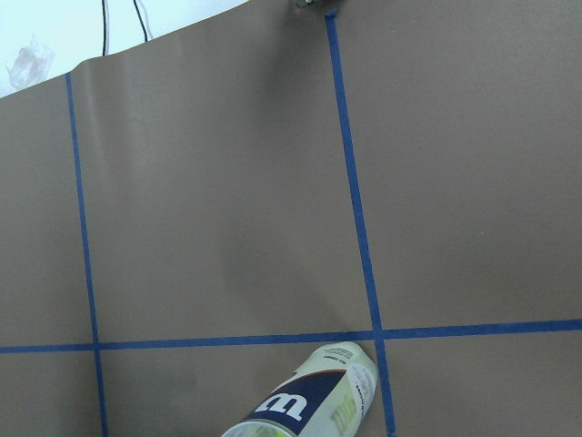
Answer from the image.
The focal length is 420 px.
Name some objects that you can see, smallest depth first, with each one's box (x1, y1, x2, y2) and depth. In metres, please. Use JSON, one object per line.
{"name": "white and blue canister", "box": [222, 341, 377, 437], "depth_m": 0.329}
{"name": "clear plastic bag", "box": [5, 36, 55, 90], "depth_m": 0.787}

